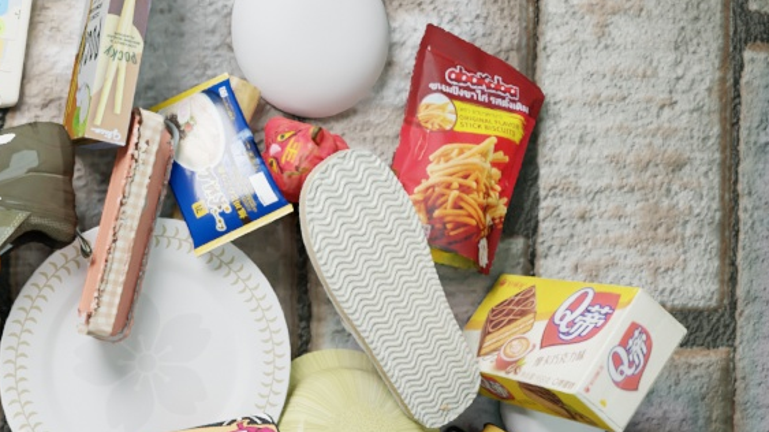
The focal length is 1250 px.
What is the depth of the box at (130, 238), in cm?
98.9
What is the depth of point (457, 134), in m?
1.139
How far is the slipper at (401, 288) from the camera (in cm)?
108.7
